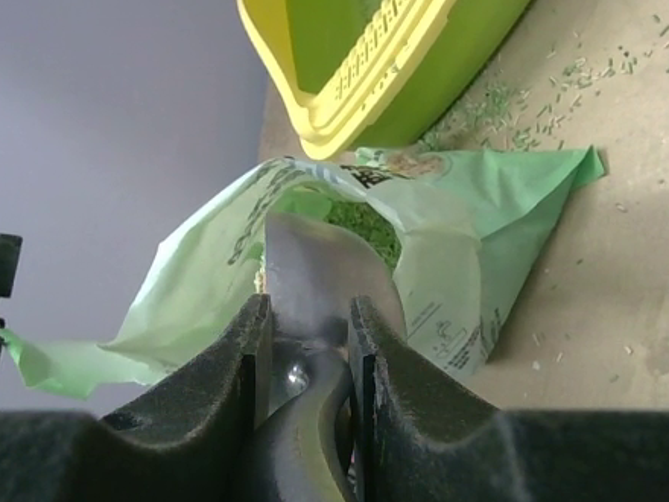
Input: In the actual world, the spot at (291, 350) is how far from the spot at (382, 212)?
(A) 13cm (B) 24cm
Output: (A)
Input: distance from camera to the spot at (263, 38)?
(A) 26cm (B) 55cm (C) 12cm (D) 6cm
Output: (B)
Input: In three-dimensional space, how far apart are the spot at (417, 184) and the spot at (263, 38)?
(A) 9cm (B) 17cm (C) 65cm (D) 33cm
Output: (D)
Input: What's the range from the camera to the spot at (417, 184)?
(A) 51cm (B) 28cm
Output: (B)
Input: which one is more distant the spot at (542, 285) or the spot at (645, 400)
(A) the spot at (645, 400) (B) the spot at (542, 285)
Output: (B)
